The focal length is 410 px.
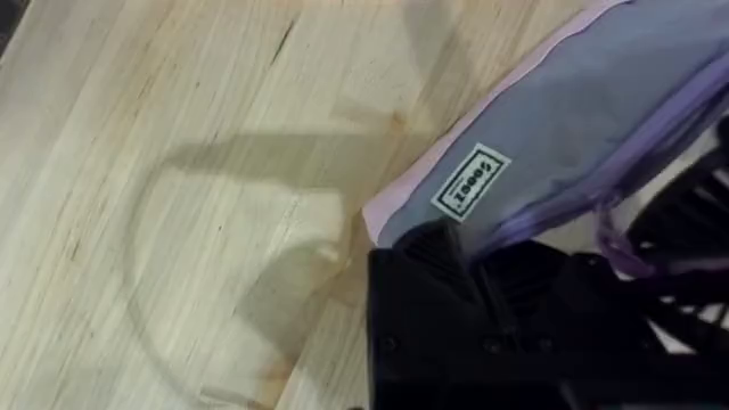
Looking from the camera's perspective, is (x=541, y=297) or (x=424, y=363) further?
(x=541, y=297)

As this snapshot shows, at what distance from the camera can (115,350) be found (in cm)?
24.4

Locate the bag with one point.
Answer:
[571, 114]

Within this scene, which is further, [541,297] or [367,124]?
[367,124]

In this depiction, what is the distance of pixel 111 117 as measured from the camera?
0.25m

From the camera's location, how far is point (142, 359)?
246 mm

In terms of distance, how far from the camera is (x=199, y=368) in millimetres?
249

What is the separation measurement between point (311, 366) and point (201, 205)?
0.12 meters

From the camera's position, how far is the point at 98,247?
0.24m

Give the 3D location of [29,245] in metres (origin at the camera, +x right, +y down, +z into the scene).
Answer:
(-0.194, 0.021, 0.242)

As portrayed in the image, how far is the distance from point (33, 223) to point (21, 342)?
6.9cm

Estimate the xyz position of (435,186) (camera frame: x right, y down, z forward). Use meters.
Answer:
(0.036, -0.011, 0.199)

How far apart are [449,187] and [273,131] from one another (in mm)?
120

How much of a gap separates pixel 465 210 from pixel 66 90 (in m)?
0.24

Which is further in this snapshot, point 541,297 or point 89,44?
point 89,44

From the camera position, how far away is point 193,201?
251 mm

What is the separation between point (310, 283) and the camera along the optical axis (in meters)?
0.26

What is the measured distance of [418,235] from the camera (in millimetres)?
172
